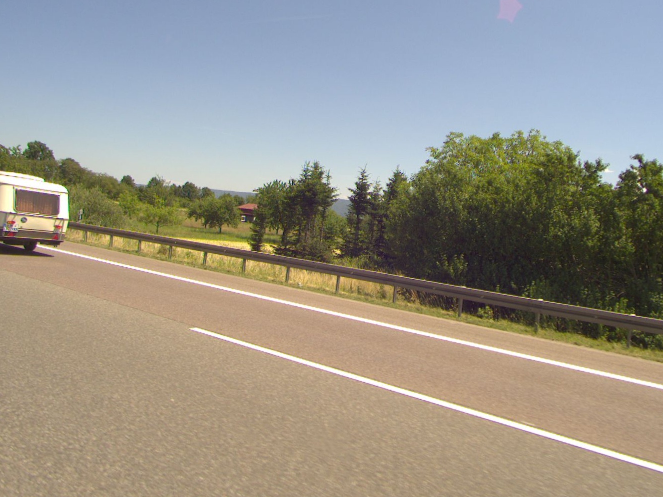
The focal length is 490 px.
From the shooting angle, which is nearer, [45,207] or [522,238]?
[45,207]

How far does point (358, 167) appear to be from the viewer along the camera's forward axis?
130 feet

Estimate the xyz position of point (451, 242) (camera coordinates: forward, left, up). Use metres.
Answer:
(18.38, -4.59, 0.23)

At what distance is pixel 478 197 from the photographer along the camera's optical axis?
15880mm

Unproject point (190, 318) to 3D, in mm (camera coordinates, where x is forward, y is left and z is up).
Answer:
(8153, 2258, -1087)

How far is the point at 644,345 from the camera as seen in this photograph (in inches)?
488

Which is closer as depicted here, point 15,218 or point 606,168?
point 15,218

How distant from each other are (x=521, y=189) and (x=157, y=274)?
11350mm

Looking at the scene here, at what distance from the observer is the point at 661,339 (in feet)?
39.3

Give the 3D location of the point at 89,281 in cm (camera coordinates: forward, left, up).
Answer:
(1100, 515, -67)

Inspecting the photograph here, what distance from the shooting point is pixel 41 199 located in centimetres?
1340

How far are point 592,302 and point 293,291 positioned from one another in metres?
8.36

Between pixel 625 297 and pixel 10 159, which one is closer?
pixel 625 297

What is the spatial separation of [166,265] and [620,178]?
1503 centimetres

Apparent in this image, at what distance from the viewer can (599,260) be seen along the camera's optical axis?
47.4 feet

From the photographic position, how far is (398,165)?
4629 centimetres

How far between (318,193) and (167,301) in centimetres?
2325

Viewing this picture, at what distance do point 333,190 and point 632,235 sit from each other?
22.2 m

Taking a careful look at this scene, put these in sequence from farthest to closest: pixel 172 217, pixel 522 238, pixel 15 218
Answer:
pixel 172 217 → pixel 522 238 → pixel 15 218

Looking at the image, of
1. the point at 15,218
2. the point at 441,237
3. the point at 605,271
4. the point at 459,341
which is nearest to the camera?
the point at 459,341

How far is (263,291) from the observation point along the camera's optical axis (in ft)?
42.9

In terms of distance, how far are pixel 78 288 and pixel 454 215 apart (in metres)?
11.1

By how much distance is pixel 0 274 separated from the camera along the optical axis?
10.4m
